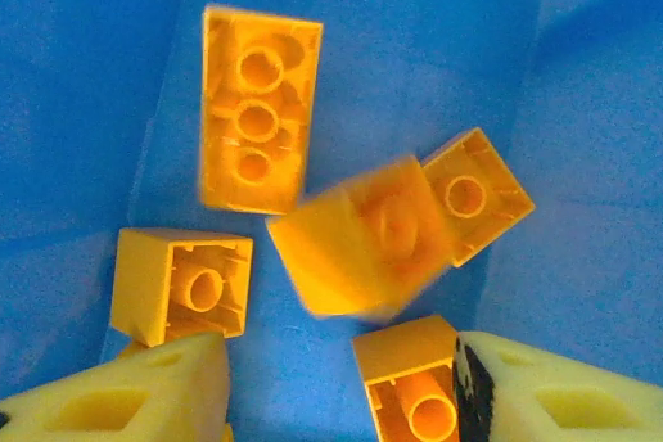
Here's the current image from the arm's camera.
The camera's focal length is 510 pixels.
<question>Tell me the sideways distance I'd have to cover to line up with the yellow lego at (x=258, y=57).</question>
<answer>I'd say 2.4 cm left.</answer>
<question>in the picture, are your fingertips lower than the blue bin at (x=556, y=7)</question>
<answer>Yes.</answer>
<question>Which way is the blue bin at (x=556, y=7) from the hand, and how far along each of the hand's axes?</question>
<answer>You'd move 7.5 cm right, 4.6 cm up and 11.0 cm forward.</answer>
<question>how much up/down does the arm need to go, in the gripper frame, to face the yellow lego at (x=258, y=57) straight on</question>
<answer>The yellow lego at (x=258, y=57) is 3.6 cm up.</answer>
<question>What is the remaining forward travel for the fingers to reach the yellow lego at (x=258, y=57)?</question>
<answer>Estimated 8.2 cm.</answer>
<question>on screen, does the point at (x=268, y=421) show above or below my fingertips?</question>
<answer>In the picture, the point at (x=268, y=421) is below the fingertips.</answer>
